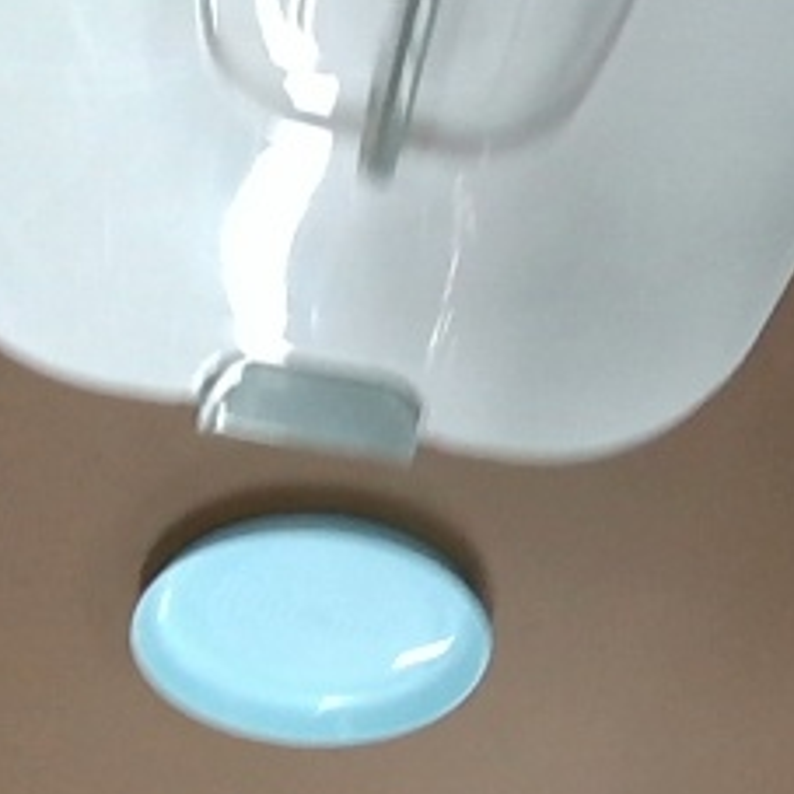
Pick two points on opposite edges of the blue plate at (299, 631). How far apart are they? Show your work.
Actual size ≈ 18.8 cm
Edges: (134, 631), (487, 631)
Size in the image = 487 − 134 = 353 px
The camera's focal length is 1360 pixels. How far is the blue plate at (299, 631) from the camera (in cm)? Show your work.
Distance = focal length × actual size / size in the image = 1360 × 18.8 / 353 = 72.4 cm
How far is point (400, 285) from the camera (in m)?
0.375
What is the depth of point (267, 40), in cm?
31.8
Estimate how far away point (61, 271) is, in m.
0.368
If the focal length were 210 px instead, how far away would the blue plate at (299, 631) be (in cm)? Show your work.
Distance = focal length × actual size / size in the image = 210 × 18.8 / 353 = 11.2 cm
